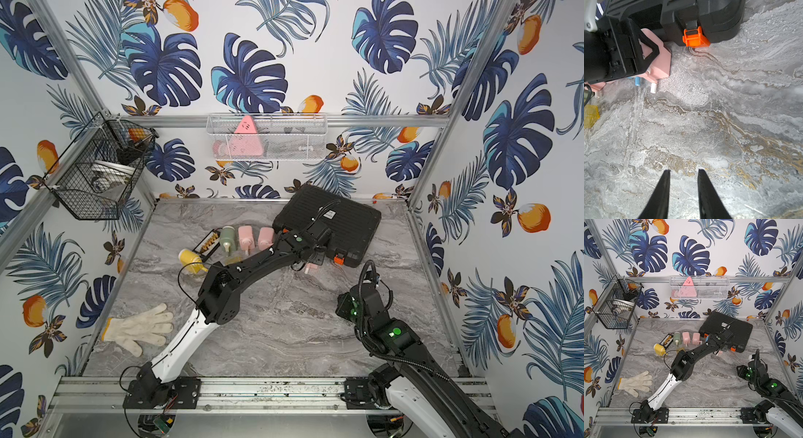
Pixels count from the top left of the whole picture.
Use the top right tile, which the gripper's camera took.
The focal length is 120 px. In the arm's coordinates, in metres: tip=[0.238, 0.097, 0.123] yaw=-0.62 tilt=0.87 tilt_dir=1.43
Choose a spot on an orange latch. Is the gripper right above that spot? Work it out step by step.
Orange latch: at (695, 38)
Spot straight below the gripper: (720, 161)
Gap right in the image ≈ -0.019 m
Gap up in the image ≈ 0.187 m
Image right, in the arm's axes = (cos(yaw), sin(yaw)) = (cos(-0.62), sin(-0.62)) = (0.814, -0.581)
Image up, in the arm's axes = (-sin(yaw), cos(yaw)) = (0.581, 0.814)
Move = gap right * image right + gap up * image up = -0.019 * (0.814, -0.581) + 0.187 * (0.581, 0.814) = (0.093, 0.163) m
Target = tip + move = (0.238, 0.097) + (0.093, 0.163) = (0.331, 0.260) m
Length of the move = sqrt(0.093^2 + 0.163^2) = 0.188 m
Lined up (within 0.02 m)? 0.188 >= 0.02, so no
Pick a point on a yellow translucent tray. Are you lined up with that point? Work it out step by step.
Yellow translucent tray: at (588, 116)
Spot straight below the gripper: (720, 161)
Gap right in the image ≈ -0.370 m
Gap up in the image ≈ 0.096 m
Image right, in the arm's axes = (cos(yaw), sin(yaw)) = (cos(-0.62), sin(-0.62)) = (0.814, -0.581)
Image up, in the arm's axes = (-sin(yaw), cos(yaw)) = (0.581, 0.814)
Move = gap right * image right + gap up * image up = -0.370 * (0.814, -0.581) + 0.096 * (0.581, 0.814) = (-0.245, 0.293) m
Target = tip + move = (0.238, 0.097) + (-0.245, 0.293) = (-0.007, 0.390) m
Length of the move = sqrt((-0.245)^2 + 0.293^2) = 0.382 m
Lined up (within 0.02 m)? 0.382 >= 0.02, so no
